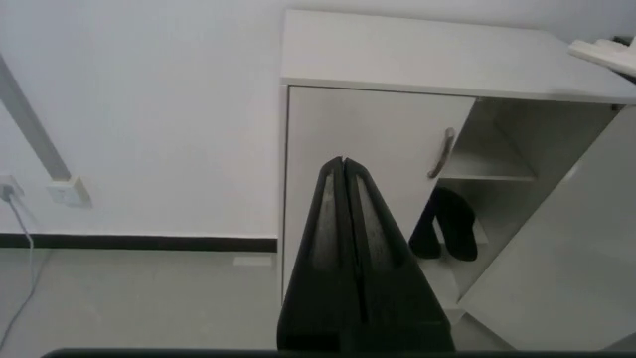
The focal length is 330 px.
> Depth comparison between the spot at column 310, row 66 and the bare shelf @ column 488, row 164: which is farther?
the bare shelf @ column 488, row 164
> Depth comparison between the spot at column 213, row 194 and the spot at column 190, row 89: which is farther?
the spot at column 213, row 194
> Depth comparison between the spot at column 285, row 36 and the spot at column 179, row 328: which is farther?
the spot at column 179, row 328
> Depth comparison between the spot at column 408, row 221 and the spot at column 210, row 280: which is farther?
the spot at column 210, row 280
